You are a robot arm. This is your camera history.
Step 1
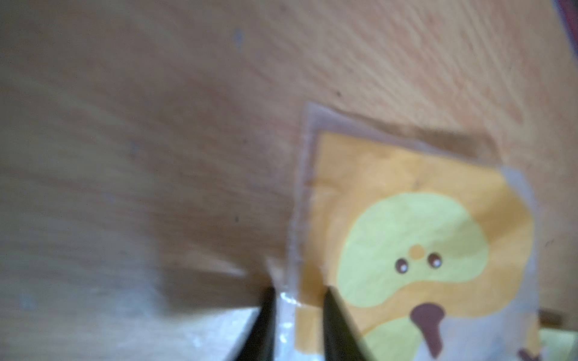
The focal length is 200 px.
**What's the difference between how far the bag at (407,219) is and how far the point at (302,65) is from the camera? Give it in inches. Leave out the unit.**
1.1

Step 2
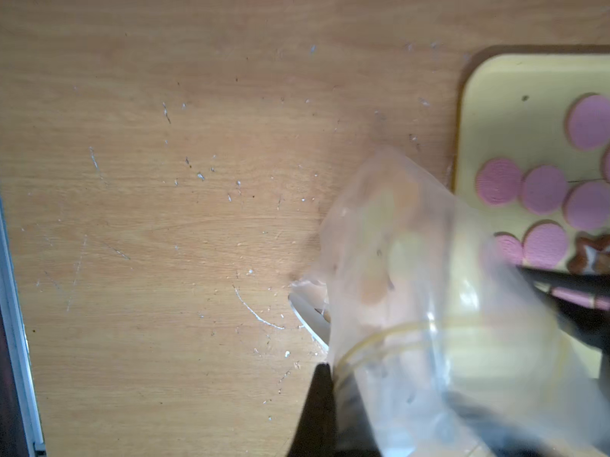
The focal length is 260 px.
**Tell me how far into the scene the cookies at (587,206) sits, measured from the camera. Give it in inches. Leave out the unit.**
8.9

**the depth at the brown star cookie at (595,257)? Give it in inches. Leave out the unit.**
9.1

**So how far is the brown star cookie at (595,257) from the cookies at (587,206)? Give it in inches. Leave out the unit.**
2.0

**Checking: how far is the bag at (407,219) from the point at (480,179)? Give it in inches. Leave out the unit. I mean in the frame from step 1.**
2.4

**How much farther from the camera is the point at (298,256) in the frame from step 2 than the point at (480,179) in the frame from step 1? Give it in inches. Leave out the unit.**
5.3

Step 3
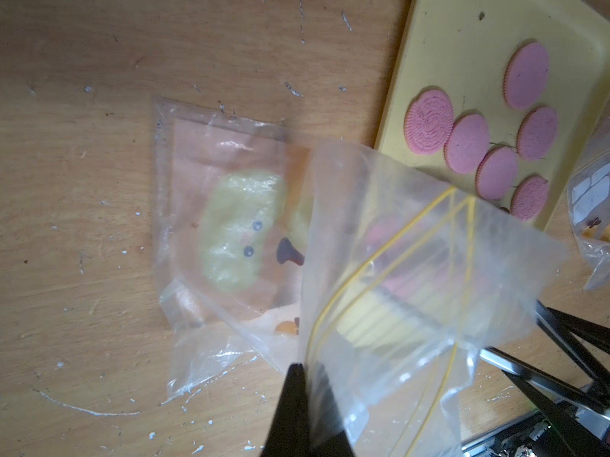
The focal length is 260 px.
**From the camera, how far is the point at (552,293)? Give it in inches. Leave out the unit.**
14.0

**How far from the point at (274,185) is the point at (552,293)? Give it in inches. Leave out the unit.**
16.3

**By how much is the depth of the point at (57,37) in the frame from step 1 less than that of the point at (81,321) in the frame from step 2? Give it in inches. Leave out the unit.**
9.3

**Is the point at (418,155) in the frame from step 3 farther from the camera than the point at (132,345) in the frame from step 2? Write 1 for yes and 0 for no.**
0

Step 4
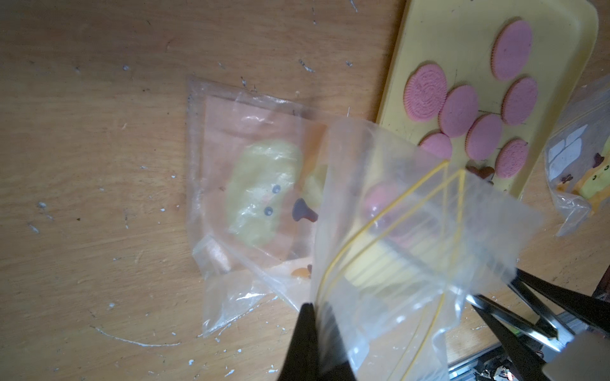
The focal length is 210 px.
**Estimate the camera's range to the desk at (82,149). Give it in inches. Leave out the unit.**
5.1

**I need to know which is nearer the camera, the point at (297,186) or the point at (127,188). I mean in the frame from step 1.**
point at (127,188)

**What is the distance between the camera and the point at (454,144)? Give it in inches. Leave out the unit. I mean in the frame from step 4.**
8.6

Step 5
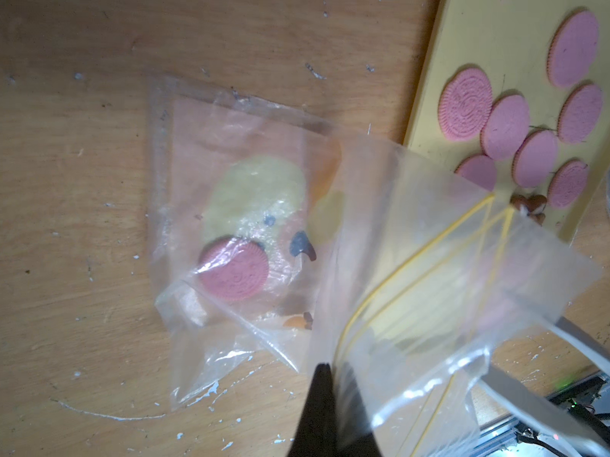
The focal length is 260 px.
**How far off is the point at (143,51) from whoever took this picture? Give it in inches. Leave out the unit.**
4.9

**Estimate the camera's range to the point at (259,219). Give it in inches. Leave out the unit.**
6.6

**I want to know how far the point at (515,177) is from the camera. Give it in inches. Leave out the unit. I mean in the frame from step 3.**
10.0

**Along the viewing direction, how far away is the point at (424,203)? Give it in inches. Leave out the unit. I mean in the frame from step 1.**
4.3

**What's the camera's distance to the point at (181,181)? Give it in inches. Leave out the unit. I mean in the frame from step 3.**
6.1

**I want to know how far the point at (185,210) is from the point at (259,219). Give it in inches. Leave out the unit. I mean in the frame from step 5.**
1.7

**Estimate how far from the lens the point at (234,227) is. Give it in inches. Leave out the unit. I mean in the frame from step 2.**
10.2

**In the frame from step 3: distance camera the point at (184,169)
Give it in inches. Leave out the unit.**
6.1

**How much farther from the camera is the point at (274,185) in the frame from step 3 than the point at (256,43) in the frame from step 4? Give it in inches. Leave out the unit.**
1.5

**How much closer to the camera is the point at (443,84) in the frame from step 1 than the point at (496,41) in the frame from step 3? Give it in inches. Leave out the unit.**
3.4

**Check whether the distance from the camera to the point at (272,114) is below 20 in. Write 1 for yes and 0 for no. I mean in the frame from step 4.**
1

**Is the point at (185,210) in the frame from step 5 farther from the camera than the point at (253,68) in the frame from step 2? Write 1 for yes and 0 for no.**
0

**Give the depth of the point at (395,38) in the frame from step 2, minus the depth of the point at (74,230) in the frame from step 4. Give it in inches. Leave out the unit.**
3.1

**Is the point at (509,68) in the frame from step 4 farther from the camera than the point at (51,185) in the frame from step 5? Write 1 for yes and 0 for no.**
1

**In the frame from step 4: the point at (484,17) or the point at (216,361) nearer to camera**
point at (484,17)

